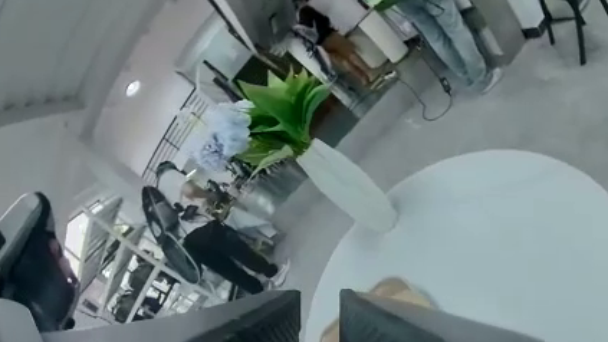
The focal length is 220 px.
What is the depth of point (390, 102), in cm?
220.3
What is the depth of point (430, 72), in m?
2.12
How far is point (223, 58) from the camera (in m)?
6.99
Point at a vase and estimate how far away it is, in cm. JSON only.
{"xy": [344, 186], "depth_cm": 34.0}
